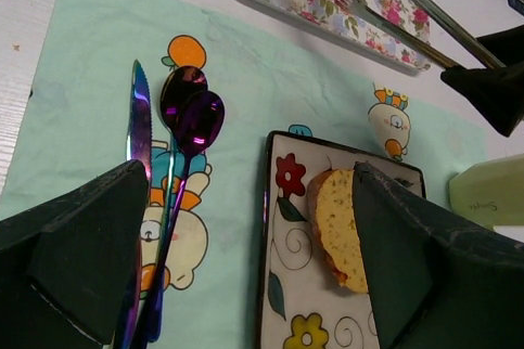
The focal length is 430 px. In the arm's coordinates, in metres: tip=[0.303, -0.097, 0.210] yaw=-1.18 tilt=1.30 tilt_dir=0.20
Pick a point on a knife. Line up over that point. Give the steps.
Knife: pixel (139, 130)
Going straight down, the gripper lands at: (99, 224)
Gap right in the picture ≈ 0.019 m
Gap up in the picture ≈ 0.073 m
Picture right, in the arm's axes = (cos(yaw), sin(yaw)) = (cos(-1.18), sin(-1.18)) = (0.381, -0.925)
Picture up, in the arm's axes = (-sin(yaw), cos(yaw)) = (0.925, 0.381)
Move = gap right · picture right + gap up · picture up = 0.019 · (0.381, -0.925) + 0.073 · (0.925, 0.381) = (0.075, 0.010) m
New position = tip + move = (0.303, -0.097) + (0.075, 0.010) = (0.378, -0.087) m
Length of the move = √(0.075² + 0.010²) = 0.076 m
Lined up before moving (within 0.02 m)? 0.076 ≥ 0.02, so no
